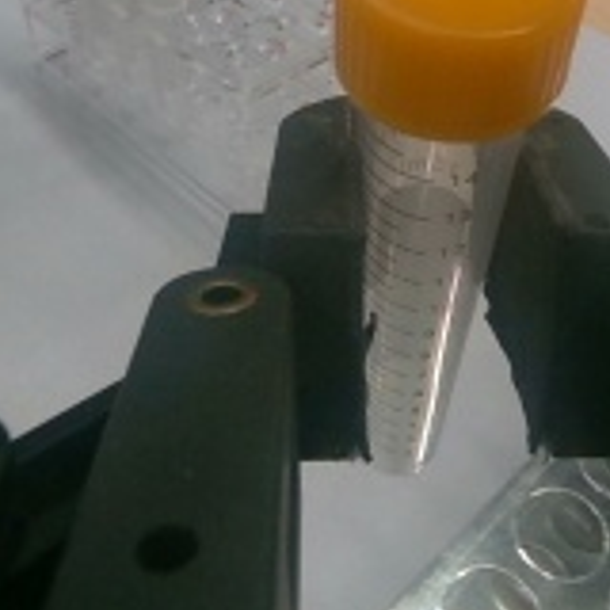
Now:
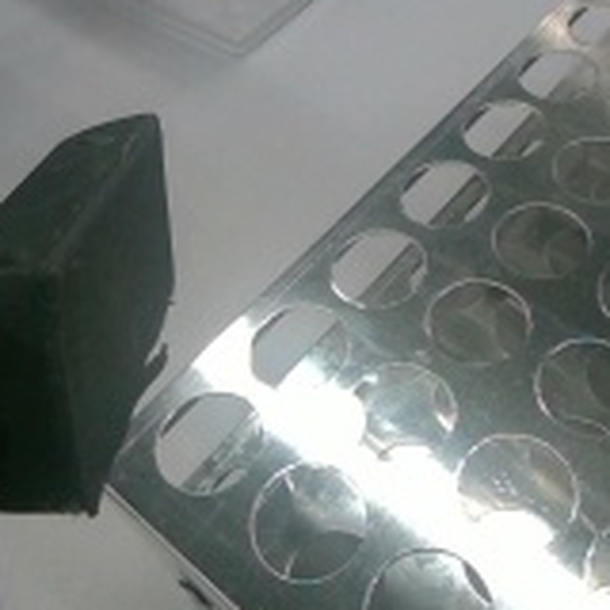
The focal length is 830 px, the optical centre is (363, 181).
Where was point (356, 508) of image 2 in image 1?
out of view
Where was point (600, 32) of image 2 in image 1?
out of view
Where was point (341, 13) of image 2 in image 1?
hidden
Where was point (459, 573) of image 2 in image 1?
out of view
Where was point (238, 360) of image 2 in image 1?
out of view
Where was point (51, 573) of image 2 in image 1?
out of view
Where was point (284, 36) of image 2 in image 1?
hidden
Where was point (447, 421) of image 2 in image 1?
out of view
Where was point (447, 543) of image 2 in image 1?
out of view
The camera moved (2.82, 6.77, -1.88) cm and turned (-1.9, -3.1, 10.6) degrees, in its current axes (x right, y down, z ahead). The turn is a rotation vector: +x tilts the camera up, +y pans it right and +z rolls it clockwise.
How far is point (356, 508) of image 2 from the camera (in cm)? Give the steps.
Same point in image 1: out of view, so can't triangulate
Depth ≈ 13.4 cm
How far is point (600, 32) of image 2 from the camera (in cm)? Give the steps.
Same point in image 1: out of view, so can't triangulate
Depth ≈ 21.1 cm
